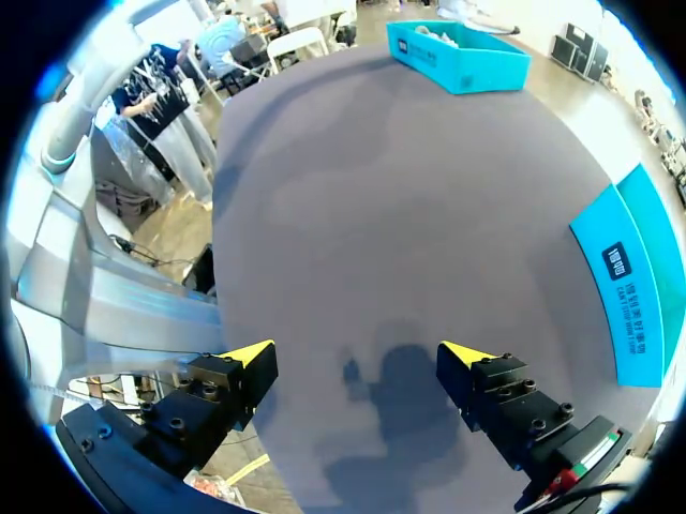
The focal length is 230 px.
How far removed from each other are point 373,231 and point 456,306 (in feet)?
0.53

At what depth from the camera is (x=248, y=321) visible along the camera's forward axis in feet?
1.07

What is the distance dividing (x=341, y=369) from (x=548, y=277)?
345 millimetres

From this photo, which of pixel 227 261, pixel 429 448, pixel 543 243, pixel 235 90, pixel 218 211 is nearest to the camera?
pixel 429 448

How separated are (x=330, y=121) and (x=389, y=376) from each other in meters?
0.52

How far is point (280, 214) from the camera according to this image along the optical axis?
378 millimetres

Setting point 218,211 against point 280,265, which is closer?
point 280,265

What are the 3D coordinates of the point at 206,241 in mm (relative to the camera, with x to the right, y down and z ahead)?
(-1141, -164, 1413)

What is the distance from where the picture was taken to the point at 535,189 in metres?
0.31

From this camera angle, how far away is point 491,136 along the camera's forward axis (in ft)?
1.18

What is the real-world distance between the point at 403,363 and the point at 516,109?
2.130ft

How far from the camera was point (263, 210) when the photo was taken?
390 mm

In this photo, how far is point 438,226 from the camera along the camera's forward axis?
0.32m

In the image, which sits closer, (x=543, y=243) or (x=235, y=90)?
(x=543, y=243)

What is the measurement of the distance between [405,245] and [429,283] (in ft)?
0.21

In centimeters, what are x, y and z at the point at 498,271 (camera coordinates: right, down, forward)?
(20.4, 1.2, 28.3)

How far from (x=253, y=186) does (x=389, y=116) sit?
1.086ft

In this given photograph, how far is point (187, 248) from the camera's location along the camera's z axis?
144.7 centimetres

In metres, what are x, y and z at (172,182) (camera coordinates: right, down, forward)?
(-2.226, -0.967, 1.878)

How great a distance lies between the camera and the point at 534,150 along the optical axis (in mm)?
332

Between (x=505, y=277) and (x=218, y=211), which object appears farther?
(x=218, y=211)

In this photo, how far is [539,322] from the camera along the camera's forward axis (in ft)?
0.81

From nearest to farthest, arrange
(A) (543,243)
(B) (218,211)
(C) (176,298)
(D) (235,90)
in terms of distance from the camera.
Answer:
(A) (543,243) → (B) (218,211) → (C) (176,298) → (D) (235,90)
